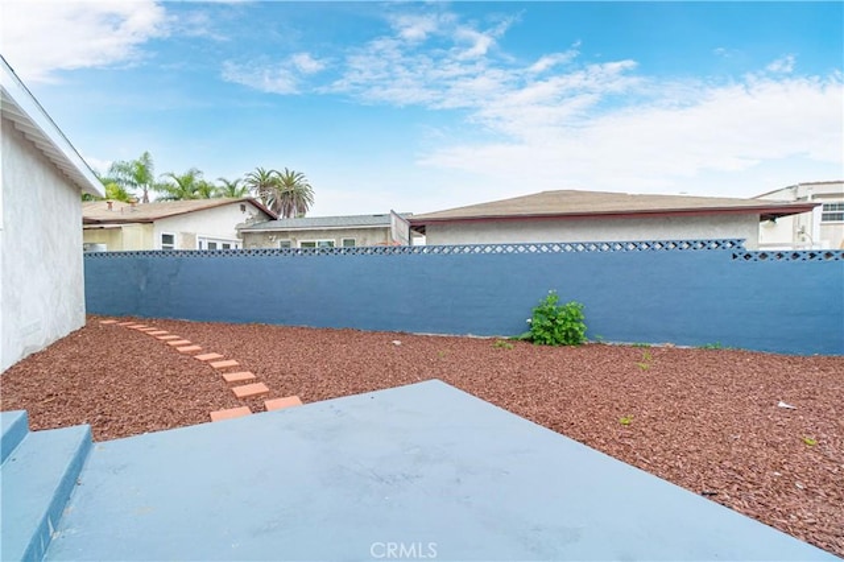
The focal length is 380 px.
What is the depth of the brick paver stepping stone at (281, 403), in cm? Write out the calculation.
Opposite edges: (264, 407), (301, 400)
Physical size: about 36.9 cm
Size in the image = sqrt((301 - 264)^2 + (407 - 400)^2) = 38 px
Depth = focal length * physical size / size in the image = 380 * 36.9 / 38 = 369.0 cm
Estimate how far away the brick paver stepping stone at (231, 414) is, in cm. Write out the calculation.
Opposite edges: (210, 417), (250, 409)
Physical size: about 36.6 cm
Size in the image = sqrt((250 - 210)^2 + (417 - 409)^2) = 41 px
Depth = focal length * physical size / size in the image = 380 * 36.6 / 41 = 339.2 cm
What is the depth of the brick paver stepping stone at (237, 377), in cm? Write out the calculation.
Opposite edges: (223, 378), (254, 374)
Physical size: about 38.1 cm
Size in the image = sqrt((254 - 223)^2 + (378 - 374)^2) = 31 px
Depth = focal length * physical size / size in the image = 380 * 38.1 / 31 = 467.0 cm
